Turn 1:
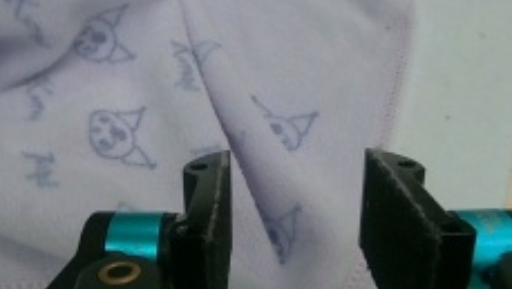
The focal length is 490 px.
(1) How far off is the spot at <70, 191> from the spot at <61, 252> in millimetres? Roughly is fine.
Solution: approx. 24 mm
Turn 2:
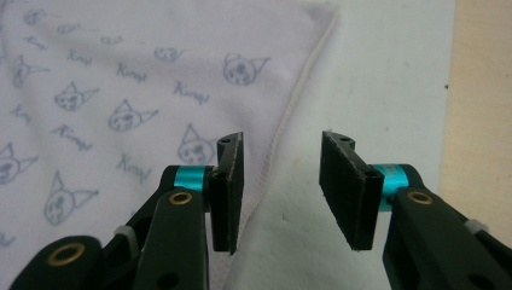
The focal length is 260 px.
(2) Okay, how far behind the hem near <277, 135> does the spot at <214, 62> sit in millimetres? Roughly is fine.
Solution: approx. 36 mm
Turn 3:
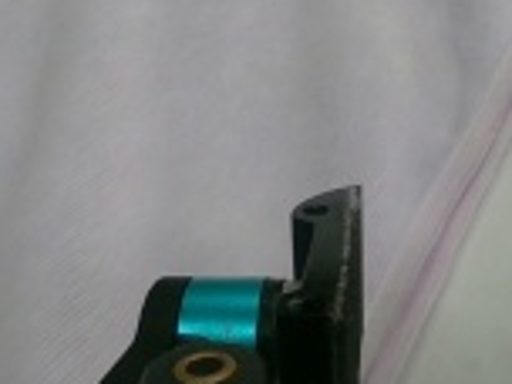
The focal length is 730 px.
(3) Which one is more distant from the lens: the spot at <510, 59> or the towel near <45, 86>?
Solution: the towel near <45, 86>
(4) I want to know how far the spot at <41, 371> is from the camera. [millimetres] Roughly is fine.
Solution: approx. 158 mm
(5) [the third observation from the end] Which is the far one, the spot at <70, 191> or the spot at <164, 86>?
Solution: the spot at <164, 86>
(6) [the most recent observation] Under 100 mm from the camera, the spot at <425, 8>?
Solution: no
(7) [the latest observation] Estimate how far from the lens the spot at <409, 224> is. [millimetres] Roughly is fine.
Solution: approx. 161 mm
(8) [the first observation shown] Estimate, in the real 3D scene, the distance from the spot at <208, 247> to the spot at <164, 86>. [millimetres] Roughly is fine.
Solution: approx. 120 mm
